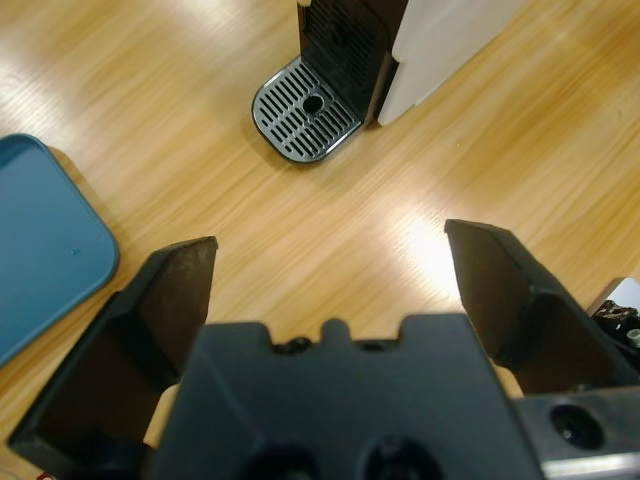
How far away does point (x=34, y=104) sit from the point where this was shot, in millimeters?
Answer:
278
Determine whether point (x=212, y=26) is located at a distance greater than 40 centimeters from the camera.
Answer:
Nope
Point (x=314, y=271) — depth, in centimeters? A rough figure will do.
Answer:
29
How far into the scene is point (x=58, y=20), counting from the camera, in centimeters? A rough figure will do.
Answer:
28
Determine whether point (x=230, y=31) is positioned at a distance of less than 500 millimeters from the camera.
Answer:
Yep
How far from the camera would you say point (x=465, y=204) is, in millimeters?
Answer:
296
